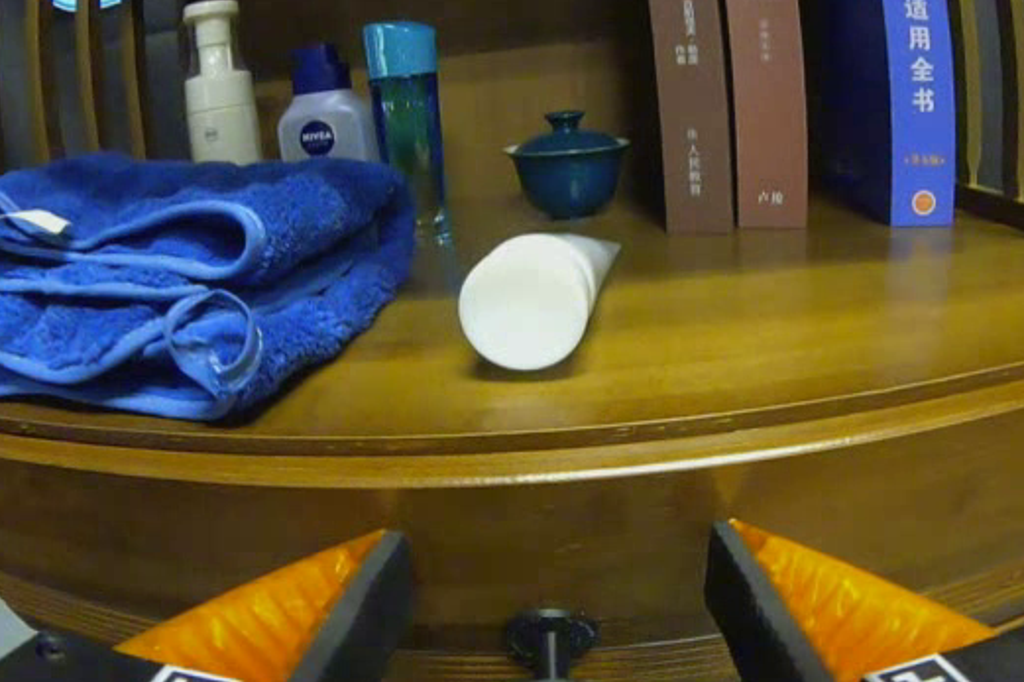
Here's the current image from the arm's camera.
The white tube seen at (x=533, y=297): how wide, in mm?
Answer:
36
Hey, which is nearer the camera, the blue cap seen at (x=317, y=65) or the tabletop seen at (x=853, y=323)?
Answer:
tabletop
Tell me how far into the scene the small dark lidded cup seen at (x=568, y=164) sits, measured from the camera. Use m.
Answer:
0.348
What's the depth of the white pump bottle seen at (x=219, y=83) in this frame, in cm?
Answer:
32.5
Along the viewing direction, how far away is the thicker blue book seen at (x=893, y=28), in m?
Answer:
0.270
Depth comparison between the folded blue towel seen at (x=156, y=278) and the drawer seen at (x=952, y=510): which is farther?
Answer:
folded blue towel
